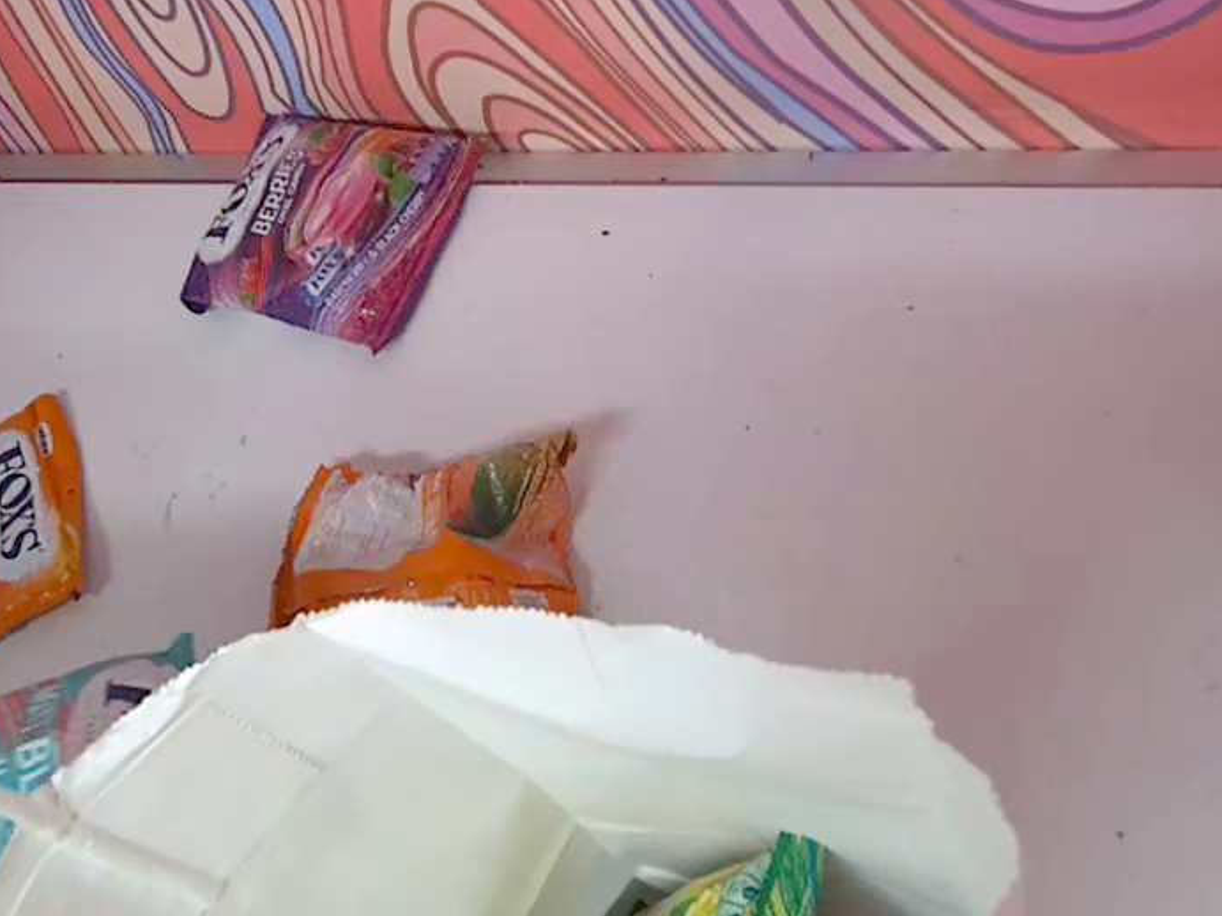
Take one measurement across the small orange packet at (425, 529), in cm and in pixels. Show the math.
Real size ≈ 12.8 cm
Opposite edges: (289, 534), (572, 524)
Size in the image = √((572 − 289)² + (534 − 524)²) = 283 px
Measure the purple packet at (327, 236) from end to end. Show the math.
Real size ≈ 12.1 cm
Opposite edges: (307, 329), (353, 122)
Size in the image = √((353 − 307)² + (329 − 122)²) = 212 px
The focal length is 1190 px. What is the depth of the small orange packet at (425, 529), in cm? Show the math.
Distance from the camera = focal length × real size ÷ size in the image = 1190 × 12.8 ÷ 283 = 53.8 cm
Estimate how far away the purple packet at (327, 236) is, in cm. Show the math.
Distance from the camera = focal length × real size ÷ size in the image = 1190 × 12.1 ÷ 212 = 67.9 cm
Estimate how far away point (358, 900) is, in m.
0.273
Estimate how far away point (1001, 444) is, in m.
0.481
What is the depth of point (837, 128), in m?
0.593
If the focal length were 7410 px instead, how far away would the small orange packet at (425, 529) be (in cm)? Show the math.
Distance from the camera = focal length × real size ÷ size in the image = 7410 × 12.8 ÷ 283 = 335.2 cm
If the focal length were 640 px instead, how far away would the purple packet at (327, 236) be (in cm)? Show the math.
Distance from the camera = focal length × real size ÷ size in the image = 640 × 12.1 ÷ 212 = 36.5 cm
